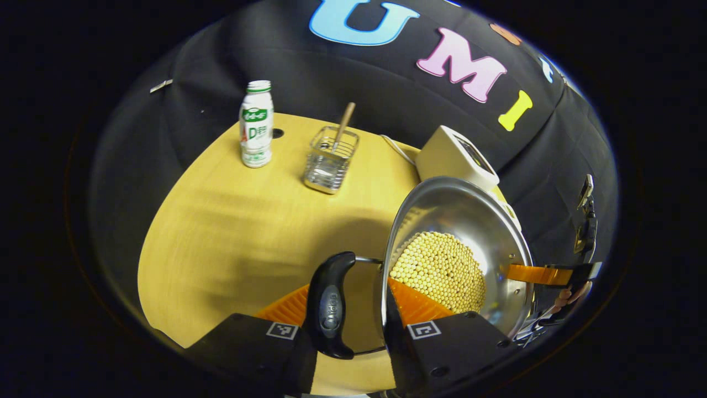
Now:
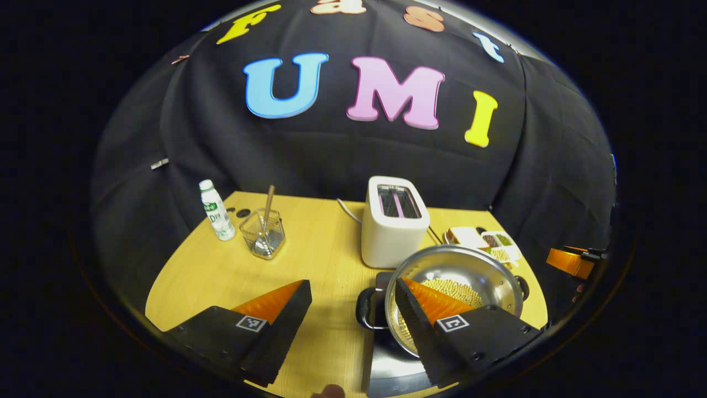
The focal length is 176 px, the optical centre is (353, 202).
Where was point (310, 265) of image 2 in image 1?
[381, 201]
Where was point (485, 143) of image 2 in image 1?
[510, 129]
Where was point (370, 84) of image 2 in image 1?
[447, 50]
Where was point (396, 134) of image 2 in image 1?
[450, 94]
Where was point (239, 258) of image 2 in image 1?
[286, 191]
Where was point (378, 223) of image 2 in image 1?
[474, 170]
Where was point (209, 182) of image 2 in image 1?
[264, 82]
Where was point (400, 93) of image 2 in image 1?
[468, 67]
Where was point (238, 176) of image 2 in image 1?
hidden
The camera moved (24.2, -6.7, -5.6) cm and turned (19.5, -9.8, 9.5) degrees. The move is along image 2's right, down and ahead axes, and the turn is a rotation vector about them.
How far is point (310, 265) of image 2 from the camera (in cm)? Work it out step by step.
Same point in image 1: (381, 201)
Lens distortion: too large to triangulate
Depth: about 40.0 cm
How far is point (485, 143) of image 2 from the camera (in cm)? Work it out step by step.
Same point in image 1: (510, 129)
Lens distortion: too large to triangulate
Depth: about 63.1 cm
